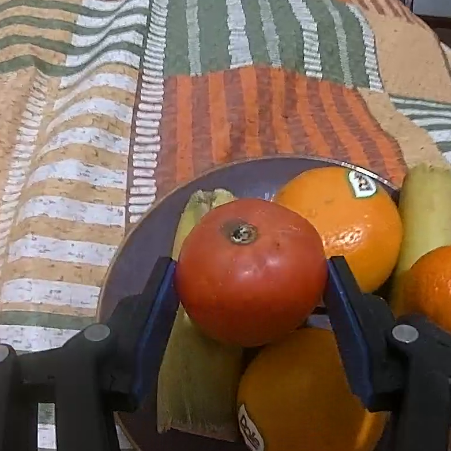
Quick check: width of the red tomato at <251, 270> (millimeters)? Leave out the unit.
46

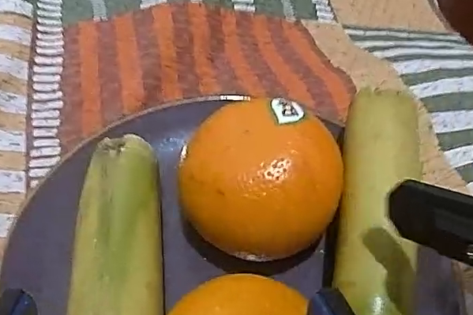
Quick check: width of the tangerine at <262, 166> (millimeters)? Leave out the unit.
64

